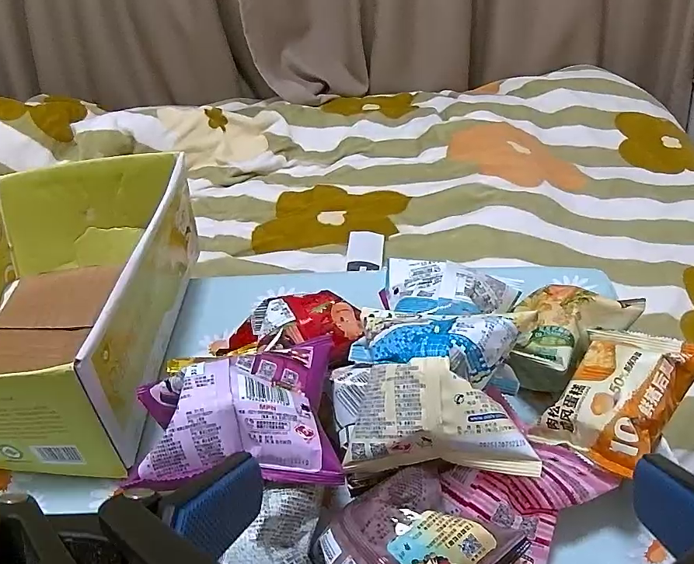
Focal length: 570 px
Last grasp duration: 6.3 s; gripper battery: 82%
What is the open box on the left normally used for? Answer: It is normally used for holding and carrying goods.
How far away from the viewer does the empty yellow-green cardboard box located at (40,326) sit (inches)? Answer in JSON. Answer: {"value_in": 22.1}
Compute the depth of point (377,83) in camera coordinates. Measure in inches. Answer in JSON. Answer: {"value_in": 58.9}
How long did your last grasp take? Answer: 6.3 seconds
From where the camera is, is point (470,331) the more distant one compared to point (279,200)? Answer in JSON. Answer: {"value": false}
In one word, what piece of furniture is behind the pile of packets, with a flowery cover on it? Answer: Bed
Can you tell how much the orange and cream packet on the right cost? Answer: No, I can't tell its price.
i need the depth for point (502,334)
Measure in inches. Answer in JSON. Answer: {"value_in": 13.2}
